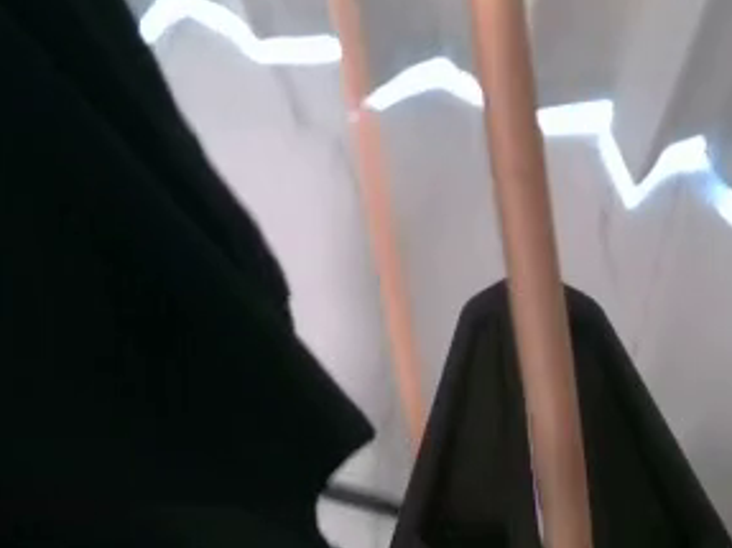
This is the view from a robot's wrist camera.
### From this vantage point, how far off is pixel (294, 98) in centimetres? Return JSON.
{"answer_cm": 128.4}

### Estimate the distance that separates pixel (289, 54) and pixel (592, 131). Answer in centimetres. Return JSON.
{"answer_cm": 48.1}

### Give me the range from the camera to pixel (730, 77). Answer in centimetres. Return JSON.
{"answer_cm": 97.4}

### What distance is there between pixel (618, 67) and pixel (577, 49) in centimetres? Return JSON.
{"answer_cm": 6.1}

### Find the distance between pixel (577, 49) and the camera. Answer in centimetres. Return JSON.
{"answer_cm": 109.2}

